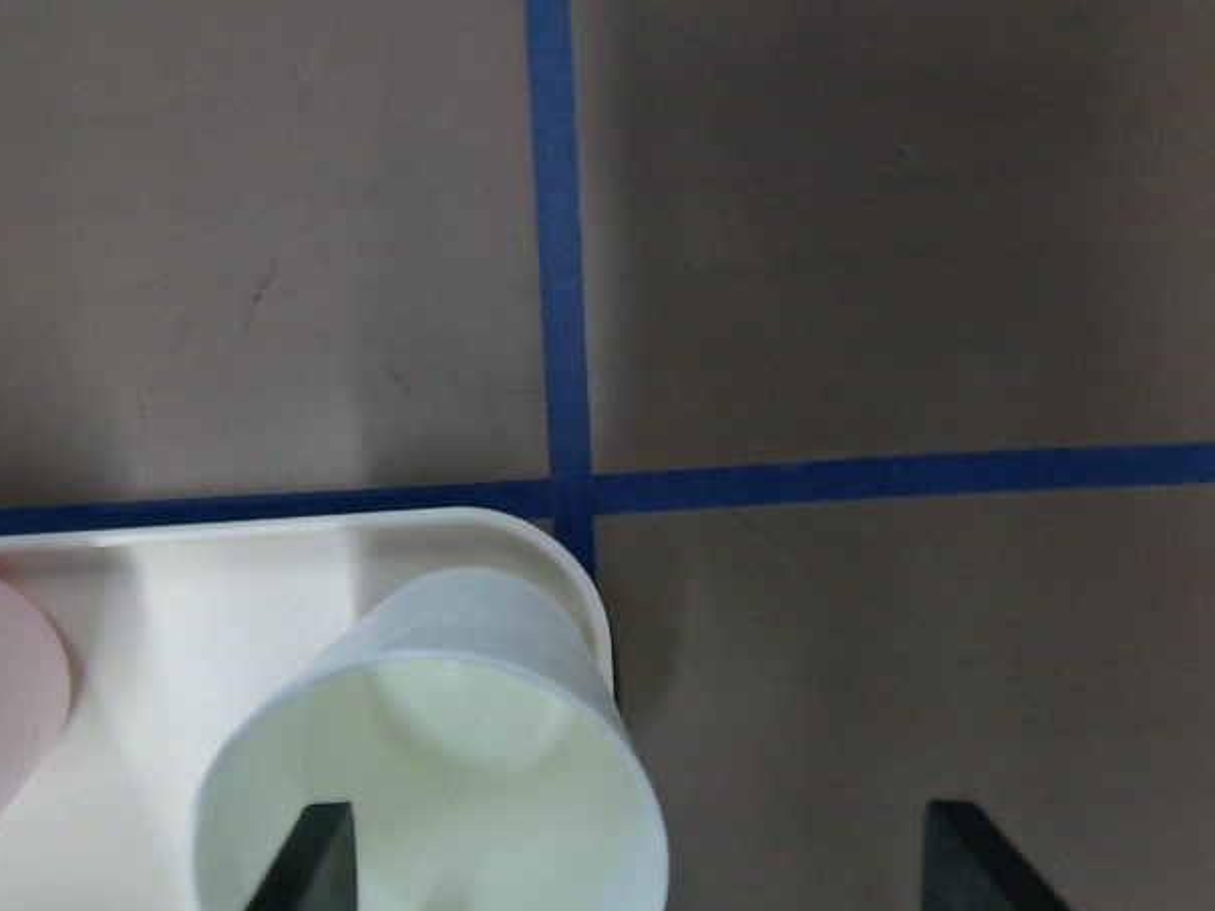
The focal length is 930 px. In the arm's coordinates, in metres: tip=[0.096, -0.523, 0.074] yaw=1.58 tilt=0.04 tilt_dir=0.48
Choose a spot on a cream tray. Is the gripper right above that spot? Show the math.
Cream tray: at (127, 602)
Where the gripper would land: (623, 673)
Gap right in the image ≈ -0.119 m
Gap up in the image ≈ 0.023 m
Image right, in the arm's axes = (cos(yaw), sin(yaw)) = (cos(1.58), sin(1.58)) = (-0.009, 1.000)
Image up, in the arm's axes = (-sin(yaw), cos(yaw)) = (-1.000, -0.009)
Move = gap right × image right + gap up × image up = -0.119 × (-0.009, 1.000) + 0.023 × (-1.000, -0.009) = (-0.022, -0.119) m
Target = tip + move = (0.096, -0.523) + (-0.022, -0.119) = (0.074, -0.642) m
Length of the move = √((-0.022)² + (-0.119)²) = 0.121 m
Lined up (within 0.02 m)? 0.121 ≥ 0.02, so no
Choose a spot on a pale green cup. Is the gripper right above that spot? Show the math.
Pale green cup: at (451, 785)
Where the gripper would land: (623, 673)
Gap right in the image ≈ -0.043 m
Gap up in the image ≈ -0.027 m
Image right, in the arm's axes = (cos(yaw), sin(yaw)) = (cos(1.58), sin(1.58)) = (-0.009, 1.000)
Image up, in the arm's axes = (-sin(yaw), cos(yaw)) = (-1.000, -0.009)
Move = gap right × image right + gap up × image up = -0.043 × (-0.009, 1.000) + (-0.027) × (-1.000, -0.009) = (0.027, -0.043) m
Target = tip + move = (0.096, -0.523) + (0.027, -0.043) = (0.123, -0.566) m
Length of the move = √(0.027² + (-0.043)²) = 0.051 m
Lined up (within 0.02 m)? 0.051 ≥ 0.02, so no
